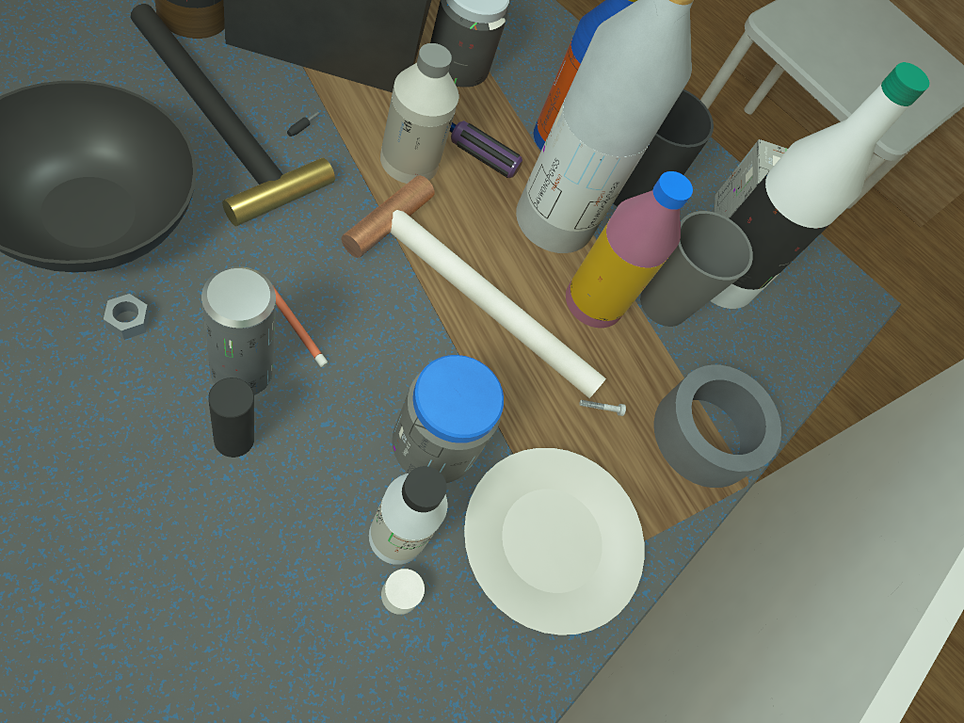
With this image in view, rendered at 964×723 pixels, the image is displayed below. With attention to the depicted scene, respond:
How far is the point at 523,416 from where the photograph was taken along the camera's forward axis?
766 mm

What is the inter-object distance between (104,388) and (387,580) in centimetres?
28.8

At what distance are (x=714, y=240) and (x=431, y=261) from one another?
0.28 m

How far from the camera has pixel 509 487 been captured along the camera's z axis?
0.72 m

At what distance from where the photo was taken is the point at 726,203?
915mm

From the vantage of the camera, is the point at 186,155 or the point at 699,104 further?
the point at 699,104

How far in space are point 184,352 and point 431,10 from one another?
0.53 m

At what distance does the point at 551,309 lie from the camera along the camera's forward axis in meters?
0.83

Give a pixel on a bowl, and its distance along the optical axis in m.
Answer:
[88, 175], 0.766 m

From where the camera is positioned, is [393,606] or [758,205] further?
[758,205]

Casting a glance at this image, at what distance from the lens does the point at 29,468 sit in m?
0.64

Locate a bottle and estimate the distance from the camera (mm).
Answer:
[815, 184], 718 mm

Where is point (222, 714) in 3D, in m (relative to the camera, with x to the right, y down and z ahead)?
(-0.190, 0.259, 0.598)

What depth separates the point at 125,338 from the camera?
2.316 feet

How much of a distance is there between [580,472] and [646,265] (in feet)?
0.64

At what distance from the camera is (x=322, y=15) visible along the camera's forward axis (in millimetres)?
831

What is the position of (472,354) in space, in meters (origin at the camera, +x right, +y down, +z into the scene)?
(-0.009, -0.007, 0.782)

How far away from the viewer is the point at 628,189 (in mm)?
887

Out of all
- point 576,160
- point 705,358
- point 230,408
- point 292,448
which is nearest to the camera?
point 230,408
